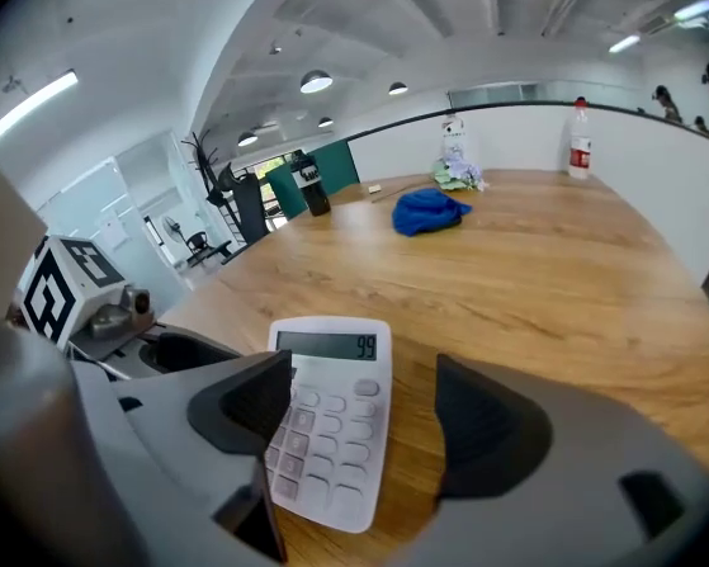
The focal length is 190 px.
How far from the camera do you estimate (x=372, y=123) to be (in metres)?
4.715

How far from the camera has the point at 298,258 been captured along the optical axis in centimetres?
38.8

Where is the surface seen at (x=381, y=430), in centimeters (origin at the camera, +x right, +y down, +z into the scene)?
(1.6, 9.4, 10.6)

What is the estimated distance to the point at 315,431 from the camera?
0.116 m

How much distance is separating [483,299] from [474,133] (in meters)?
0.636

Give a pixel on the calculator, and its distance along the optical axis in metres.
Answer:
(330, 417), 0.120 metres

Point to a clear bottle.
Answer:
(577,140)

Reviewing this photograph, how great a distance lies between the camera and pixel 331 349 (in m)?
0.148

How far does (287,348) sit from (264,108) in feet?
20.408

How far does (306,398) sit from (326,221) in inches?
18.47

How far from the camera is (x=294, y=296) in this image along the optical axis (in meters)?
0.286

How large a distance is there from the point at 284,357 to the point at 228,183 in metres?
1.525

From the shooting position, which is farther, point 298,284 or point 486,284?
point 298,284

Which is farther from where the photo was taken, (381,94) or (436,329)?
(381,94)

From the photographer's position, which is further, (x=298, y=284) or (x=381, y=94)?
(x=381, y=94)

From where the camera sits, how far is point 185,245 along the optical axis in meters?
3.475

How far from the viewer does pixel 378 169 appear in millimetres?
757

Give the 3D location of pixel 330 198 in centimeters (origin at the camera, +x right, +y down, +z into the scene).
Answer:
(-10.4, -35.7, 75.3)

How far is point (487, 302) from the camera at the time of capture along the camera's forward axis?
0.571 ft
